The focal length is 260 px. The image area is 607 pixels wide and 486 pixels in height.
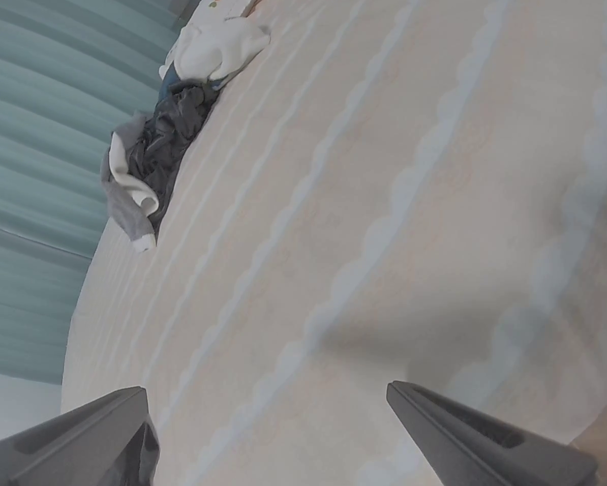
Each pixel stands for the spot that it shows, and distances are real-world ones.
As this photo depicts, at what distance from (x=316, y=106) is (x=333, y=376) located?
7.95 inches

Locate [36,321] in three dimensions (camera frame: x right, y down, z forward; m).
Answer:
(-2.074, 0.602, 1.361)

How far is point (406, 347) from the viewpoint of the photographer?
0.352 ft

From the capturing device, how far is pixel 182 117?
0.39 metres

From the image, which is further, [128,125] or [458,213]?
[128,125]

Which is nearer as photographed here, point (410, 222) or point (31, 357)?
point (410, 222)

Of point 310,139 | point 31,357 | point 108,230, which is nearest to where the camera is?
point 310,139

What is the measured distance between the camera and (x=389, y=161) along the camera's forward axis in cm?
14.7

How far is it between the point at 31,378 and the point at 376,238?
315.4cm

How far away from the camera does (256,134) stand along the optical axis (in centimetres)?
26.8

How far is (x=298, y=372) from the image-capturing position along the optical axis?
137 mm

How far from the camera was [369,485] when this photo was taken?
8.9cm

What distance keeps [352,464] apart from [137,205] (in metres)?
0.44

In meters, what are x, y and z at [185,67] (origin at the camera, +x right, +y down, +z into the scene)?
(-0.190, -0.305, 0.374)

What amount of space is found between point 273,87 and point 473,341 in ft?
1.01

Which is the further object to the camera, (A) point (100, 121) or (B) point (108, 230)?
(A) point (100, 121)

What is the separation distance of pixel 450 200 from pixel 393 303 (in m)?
0.05

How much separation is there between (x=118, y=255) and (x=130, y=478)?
56.4cm

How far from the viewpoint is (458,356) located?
9.3 centimetres

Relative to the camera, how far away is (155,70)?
1202 millimetres

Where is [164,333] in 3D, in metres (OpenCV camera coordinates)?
(-0.157, 0.103, 0.264)

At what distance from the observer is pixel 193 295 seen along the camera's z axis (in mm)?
244

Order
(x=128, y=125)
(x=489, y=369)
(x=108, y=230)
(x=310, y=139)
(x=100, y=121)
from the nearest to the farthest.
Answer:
1. (x=489, y=369)
2. (x=310, y=139)
3. (x=128, y=125)
4. (x=108, y=230)
5. (x=100, y=121)
